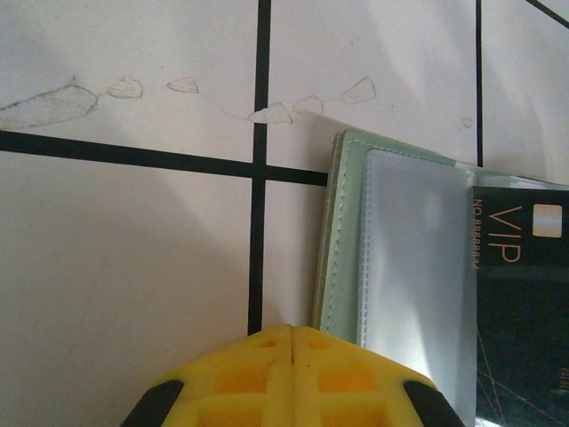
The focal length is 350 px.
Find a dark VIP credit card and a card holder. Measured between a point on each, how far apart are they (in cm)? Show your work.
Dark VIP credit card: pixel (520, 224), depth ≈ 12.0 cm
Card holder: pixel (418, 277), depth ≈ 10.9 cm
Difference across the image ≈ 4.3 cm
Depth difference = 12.0 − 10.9 = 1.1 cm
Distance = √(difference across the image² + depth difference²) = √(4.3² + 1.1²) = 4.4 cm
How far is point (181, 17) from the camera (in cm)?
8.4
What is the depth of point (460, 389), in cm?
11.6
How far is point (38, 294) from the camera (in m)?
0.068
